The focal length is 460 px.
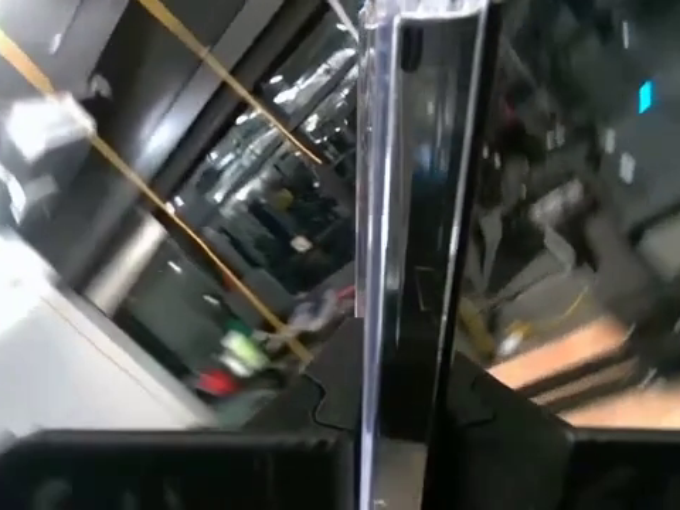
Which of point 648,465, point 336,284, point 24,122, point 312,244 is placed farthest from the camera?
point 312,244

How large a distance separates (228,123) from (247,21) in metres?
0.804

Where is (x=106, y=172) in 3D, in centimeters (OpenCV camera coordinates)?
(-205.7, -73.0, 396.9)

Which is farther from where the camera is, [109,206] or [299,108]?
[109,206]

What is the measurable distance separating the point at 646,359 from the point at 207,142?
12.127 ft

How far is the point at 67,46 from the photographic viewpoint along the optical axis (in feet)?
10.959

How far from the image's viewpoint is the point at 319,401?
6.5 cm

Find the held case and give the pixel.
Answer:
(414, 199)

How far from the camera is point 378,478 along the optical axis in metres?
0.074

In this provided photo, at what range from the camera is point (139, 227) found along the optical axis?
4279 mm

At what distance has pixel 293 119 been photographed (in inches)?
142.43

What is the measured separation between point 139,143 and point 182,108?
0.537m

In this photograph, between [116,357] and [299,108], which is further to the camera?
[116,357]

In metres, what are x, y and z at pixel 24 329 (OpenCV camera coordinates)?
(-2.521, 0.595, 3.550)

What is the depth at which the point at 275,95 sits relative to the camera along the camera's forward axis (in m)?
3.586

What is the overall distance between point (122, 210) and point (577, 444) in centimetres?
454.8

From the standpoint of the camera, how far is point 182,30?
3.400 metres

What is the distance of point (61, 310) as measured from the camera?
3.850 m
